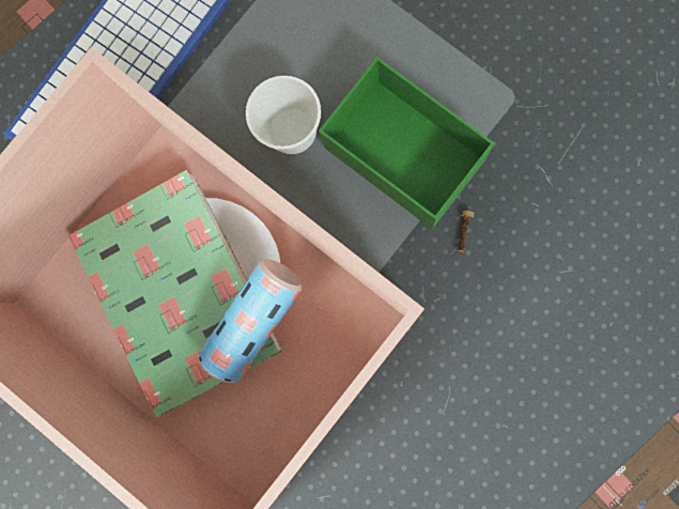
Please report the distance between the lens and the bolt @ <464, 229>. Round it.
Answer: That's 35 inches.
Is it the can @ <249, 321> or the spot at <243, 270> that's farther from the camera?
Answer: My answer is the spot at <243, 270>.
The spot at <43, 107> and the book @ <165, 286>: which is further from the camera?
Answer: It would be the book @ <165, 286>.
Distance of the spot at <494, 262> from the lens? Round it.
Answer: Close to 35 inches.
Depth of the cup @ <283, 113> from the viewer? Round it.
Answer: The depth is 36 inches.
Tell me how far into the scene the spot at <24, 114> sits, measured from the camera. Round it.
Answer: Its depth is about 37 inches.
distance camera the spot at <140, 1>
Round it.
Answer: Around 37 inches.
